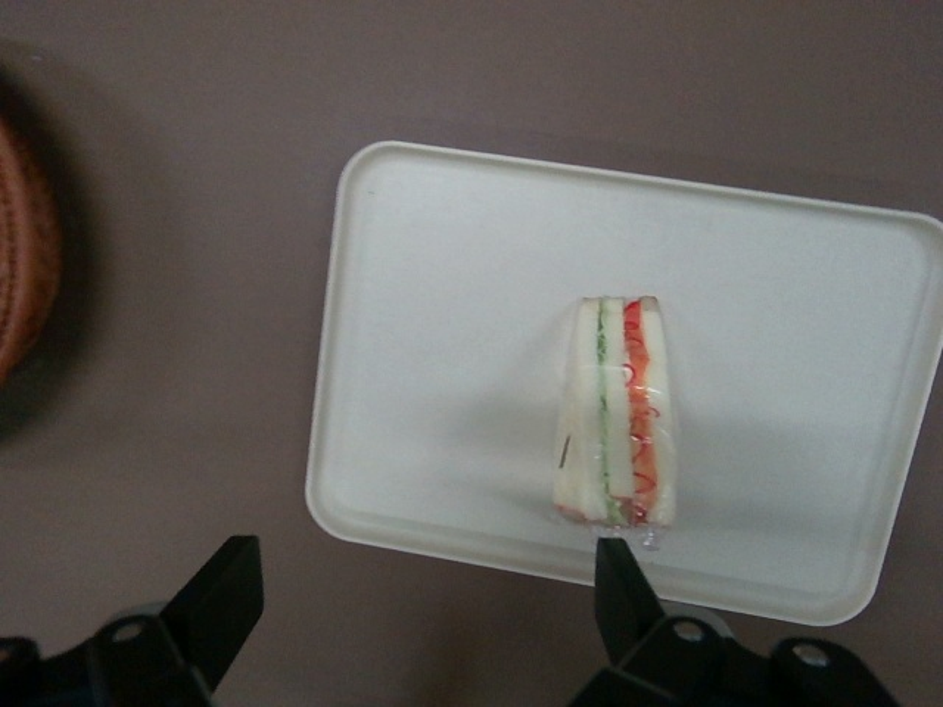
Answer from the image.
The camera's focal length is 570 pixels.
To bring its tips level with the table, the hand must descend 0.216 meters.
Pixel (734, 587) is 0.000 meters above the table.
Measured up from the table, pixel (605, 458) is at 0.029 meters.
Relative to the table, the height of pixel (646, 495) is 0.033 meters.
